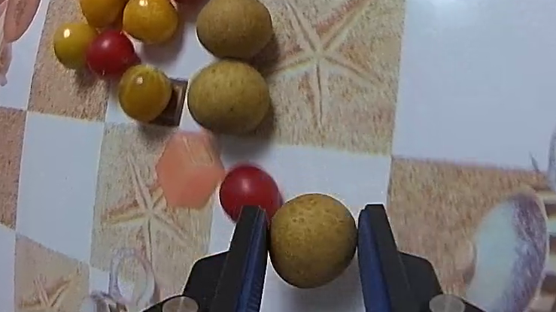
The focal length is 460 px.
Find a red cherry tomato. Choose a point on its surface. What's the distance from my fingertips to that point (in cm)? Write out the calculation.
Where the fingertips would meet: pixel (314, 232), depth ≈ 12.9 cm
Red cherry tomato: pixel (244, 187), depth ≈ 14.5 cm
Forward = object depth − fingertip depth = 14.5 − 12.9 = 1.6 cm
Right of the fingertips ≈ -2.2 cm
Down from the fingertips ≈ -1.0 cm
Distance = √(forward² + right² + down²) = √(1.6² + (-2.2)² + (-1.0)²) = 2.9 cm
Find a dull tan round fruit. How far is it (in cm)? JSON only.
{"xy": [311, 248], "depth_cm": 11.2}
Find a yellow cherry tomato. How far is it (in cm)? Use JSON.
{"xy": [152, 21], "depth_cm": 17.1}
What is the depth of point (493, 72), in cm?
13.8
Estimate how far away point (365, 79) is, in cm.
15.4
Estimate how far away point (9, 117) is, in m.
0.221
